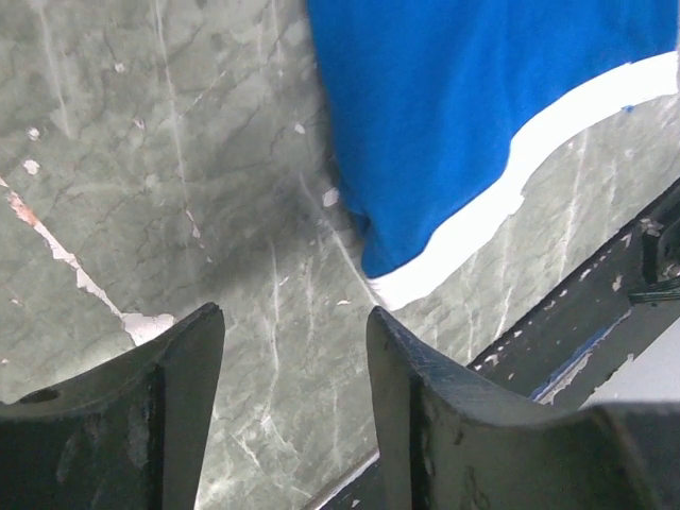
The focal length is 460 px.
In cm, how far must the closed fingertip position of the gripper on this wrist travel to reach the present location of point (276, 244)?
3.0

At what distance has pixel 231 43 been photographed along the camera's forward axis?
13.6 centimetres

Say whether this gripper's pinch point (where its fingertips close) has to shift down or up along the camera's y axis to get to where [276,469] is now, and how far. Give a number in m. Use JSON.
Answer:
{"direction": "down", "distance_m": 0.079}

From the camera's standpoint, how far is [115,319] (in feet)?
0.474

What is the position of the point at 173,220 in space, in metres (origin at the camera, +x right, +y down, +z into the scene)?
(-0.053, -0.011, 0.144)

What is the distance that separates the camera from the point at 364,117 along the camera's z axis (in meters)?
0.150

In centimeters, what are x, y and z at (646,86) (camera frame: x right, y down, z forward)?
(14.7, -8.1, 22.7)

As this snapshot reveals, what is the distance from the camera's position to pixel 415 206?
0.160m

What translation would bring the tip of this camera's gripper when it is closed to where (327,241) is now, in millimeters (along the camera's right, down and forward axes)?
(10, -24, 30)

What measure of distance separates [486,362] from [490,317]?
30mm

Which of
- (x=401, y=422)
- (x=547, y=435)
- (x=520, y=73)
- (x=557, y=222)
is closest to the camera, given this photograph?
(x=547, y=435)

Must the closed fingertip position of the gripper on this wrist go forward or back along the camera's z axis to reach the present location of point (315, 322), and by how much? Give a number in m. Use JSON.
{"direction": "forward", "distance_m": 0.040}

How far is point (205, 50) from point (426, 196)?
0.085 m

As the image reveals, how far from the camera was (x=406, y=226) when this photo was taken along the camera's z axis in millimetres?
160

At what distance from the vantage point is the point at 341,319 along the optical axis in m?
0.196

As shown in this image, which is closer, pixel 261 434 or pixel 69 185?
pixel 69 185

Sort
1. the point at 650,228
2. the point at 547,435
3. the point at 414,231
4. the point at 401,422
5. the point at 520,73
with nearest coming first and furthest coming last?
the point at 547,435, the point at 401,422, the point at 414,231, the point at 520,73, the point at 650,228

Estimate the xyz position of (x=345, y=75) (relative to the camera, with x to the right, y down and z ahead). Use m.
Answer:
(0.002, -0.057, 0.147)

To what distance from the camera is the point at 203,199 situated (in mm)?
147

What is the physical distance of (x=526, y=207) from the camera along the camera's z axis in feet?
0.778

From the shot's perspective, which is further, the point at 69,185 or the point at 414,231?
the point at 414,231

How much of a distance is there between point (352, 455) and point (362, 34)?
19.1cm

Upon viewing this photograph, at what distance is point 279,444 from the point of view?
20.2cm

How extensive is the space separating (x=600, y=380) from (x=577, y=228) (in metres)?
0.143

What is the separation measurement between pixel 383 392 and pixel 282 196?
0.078 metres

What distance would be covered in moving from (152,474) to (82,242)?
3.10 inches

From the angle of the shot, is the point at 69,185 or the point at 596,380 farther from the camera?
the point at 596,380
